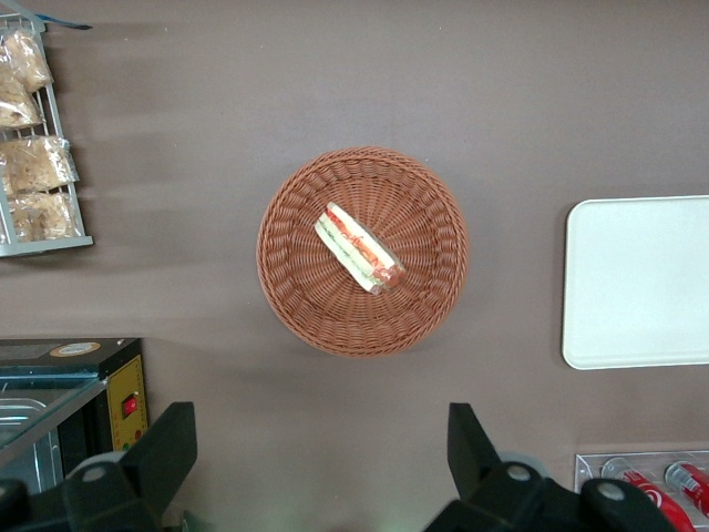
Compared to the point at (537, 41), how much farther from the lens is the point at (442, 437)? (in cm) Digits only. 9.9
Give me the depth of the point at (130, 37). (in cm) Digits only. 57.1
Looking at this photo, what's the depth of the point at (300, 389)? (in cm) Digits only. 65.2
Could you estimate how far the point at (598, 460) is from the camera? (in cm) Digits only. 68.4
